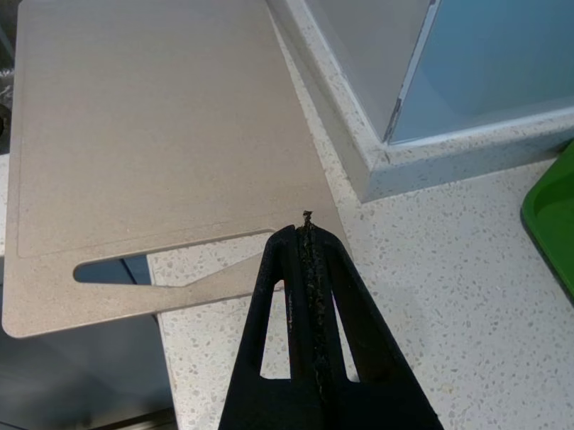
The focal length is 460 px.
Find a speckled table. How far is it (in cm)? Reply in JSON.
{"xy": [441, 339], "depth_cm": 30.1}
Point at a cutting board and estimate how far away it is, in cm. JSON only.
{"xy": [142, 135], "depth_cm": 37.7}
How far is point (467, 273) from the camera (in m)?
0.325
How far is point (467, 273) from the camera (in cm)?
32.5
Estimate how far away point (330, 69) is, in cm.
34.3
